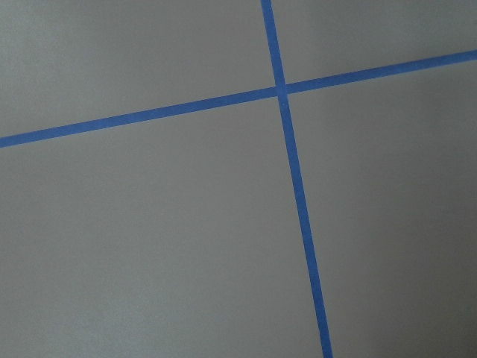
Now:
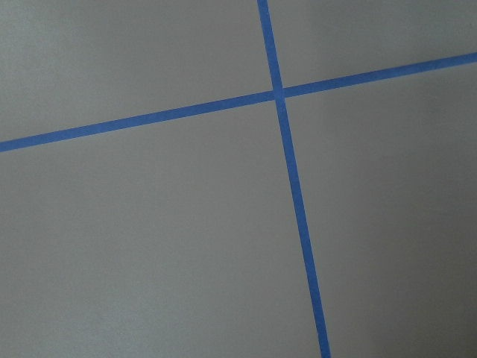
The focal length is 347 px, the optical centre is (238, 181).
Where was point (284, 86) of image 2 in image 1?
[286, 82]
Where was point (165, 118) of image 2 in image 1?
[166, 114]
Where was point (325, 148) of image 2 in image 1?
[328, 145]
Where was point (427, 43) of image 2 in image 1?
[431, 39]
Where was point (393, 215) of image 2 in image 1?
[396, 213]
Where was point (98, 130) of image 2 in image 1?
[99, 125]
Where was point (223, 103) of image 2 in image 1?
[225, 99]
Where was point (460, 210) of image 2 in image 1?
[464, 208]
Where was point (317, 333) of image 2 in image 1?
[318, 332]
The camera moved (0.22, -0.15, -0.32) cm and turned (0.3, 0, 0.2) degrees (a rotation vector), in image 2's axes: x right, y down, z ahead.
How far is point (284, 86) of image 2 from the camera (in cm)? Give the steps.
Same point in image 1: (286, 82)
Lens distortion: small
Corrected for the turn = (286, 82) rotated by (-0.3, 0, -0.2) degrees = (286, 84)
Disparity in x = 286 − 284 = 2 px, too small to triangulate
Estimated depth ≈ 35.4 cm
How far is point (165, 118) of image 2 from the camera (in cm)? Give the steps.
Same point in image 1: (166, 114)
Lens distortion: small
Corrected for the turn = (166, 114) rotated by (-0.3, 0, -0.2) degrees = (166, 116)
Disparity in y = 116 − 118 = -2 px, too small to triangulate
Estimated depth ≈ 35.7 cm
